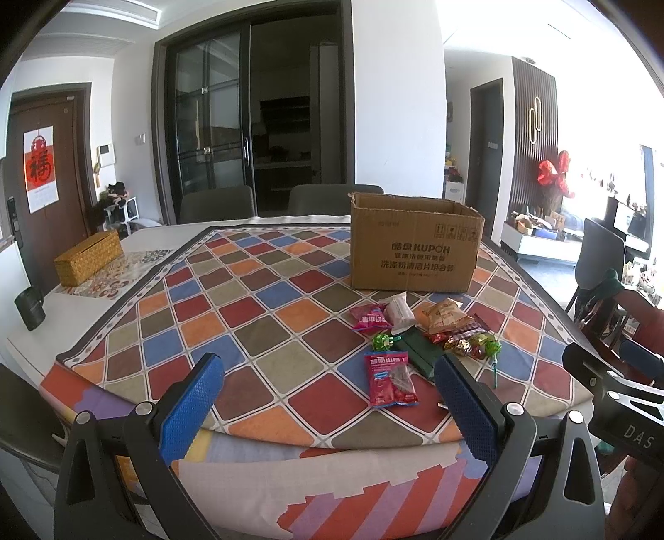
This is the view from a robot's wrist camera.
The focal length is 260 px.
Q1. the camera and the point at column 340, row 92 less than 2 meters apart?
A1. yes

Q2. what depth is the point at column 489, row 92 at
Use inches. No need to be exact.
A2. 81 inches

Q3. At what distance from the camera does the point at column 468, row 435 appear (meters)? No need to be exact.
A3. 0.07 meters

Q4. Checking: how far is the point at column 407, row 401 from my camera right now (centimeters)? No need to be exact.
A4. 25 centimeters

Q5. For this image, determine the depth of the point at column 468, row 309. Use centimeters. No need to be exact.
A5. 40 centimeters

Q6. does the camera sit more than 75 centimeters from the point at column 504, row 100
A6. yes

